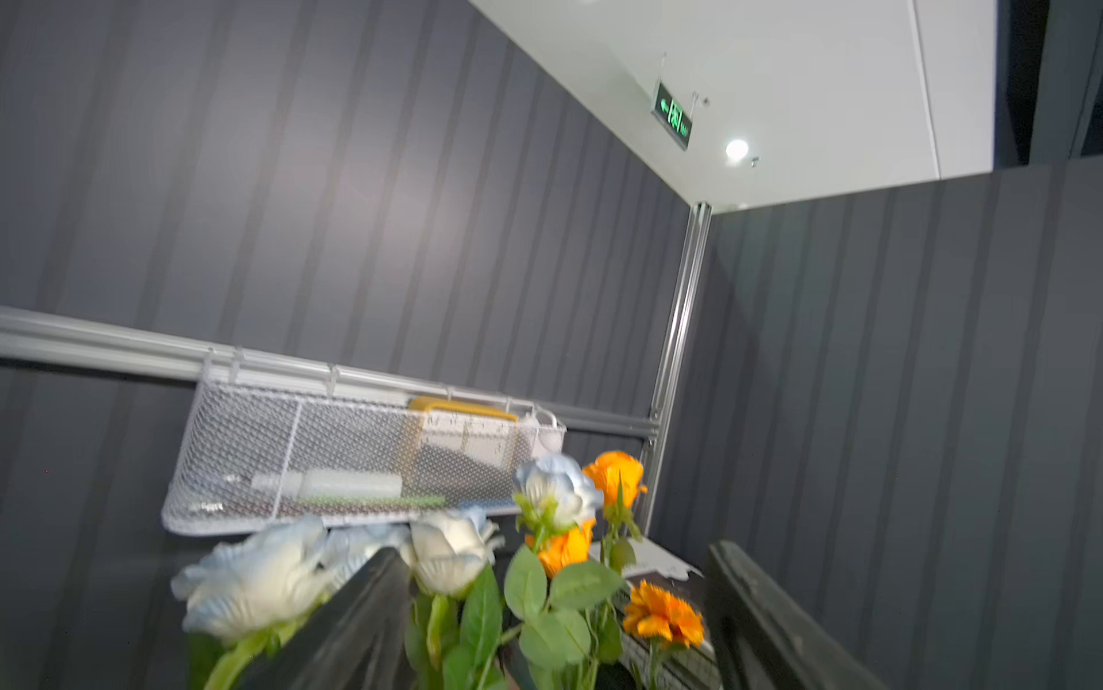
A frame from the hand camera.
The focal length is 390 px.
After rotating the image 180 degrees, is the orange marigold at x=656, y=614 on the right or left of the white rose at x=454, y=544?
[A] right
[B] left
=> B
From the camera's viewpoint, would 'go right of the orange marigold at x=656, y=614' be a good hint for finding the white rose at x=454, y=544?
[A] no
[B] yes
=> A
If the camera's view of one object were obstructed by the other after lining them up, which would be getting obstructed, the white rose at x=454, y=544 or the orange rose at x=614, y=470?
[A] the white rose
[B] the orange rose
=> B
